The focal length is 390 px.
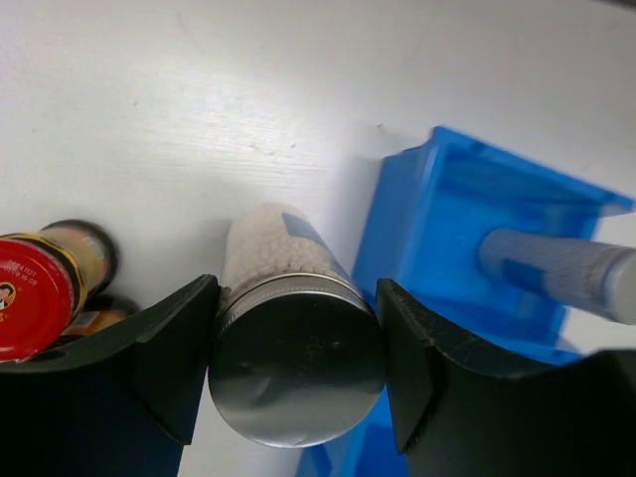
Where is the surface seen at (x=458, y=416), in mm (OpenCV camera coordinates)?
(25, 29, 64)

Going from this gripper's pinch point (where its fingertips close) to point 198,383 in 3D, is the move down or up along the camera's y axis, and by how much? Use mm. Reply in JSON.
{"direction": "down", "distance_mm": 28}

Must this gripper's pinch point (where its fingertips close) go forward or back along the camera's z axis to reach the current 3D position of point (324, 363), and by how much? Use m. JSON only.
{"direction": "back", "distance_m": 0.032}

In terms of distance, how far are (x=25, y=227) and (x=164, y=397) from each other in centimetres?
30.0

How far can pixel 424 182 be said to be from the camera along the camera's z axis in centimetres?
28.1

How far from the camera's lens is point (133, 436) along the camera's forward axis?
8.2cm

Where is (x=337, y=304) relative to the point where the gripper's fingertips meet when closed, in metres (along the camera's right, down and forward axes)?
(0.013, 0.001, -0.035)

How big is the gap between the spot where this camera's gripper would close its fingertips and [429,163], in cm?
17.4

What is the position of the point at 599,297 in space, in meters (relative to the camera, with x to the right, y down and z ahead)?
(0.217, 0.042, 0.290)

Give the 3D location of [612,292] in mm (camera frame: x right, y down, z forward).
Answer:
(223, 37, 285)

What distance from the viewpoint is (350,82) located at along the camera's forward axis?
36.7 cm

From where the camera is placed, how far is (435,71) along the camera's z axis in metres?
0.387

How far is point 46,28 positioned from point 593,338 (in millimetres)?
668

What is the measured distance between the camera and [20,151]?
12.14 inches

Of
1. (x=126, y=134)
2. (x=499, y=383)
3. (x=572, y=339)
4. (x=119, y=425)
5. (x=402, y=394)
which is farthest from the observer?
(x=572, y=339)

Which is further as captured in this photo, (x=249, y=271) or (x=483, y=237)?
(x=483, y=237)

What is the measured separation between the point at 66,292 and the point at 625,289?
0.375 m

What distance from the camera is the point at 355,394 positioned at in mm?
121

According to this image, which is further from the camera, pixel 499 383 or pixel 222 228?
pixel 222 228

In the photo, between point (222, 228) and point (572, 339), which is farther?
point (572, 339)

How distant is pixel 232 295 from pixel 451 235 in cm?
34.1

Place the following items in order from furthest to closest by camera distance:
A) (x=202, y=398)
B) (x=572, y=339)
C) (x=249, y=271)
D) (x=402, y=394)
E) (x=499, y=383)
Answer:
(x=572, y=339) > (x=202, y=398) > (x=249, y=271) > (x=402, y=394) > (x=499, y=383)

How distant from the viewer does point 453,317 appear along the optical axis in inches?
14.31

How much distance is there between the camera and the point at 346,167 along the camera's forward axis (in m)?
0.378

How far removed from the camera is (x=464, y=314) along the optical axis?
15.28 inches

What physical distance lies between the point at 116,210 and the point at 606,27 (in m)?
0.546

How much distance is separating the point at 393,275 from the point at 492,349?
8.39 inches
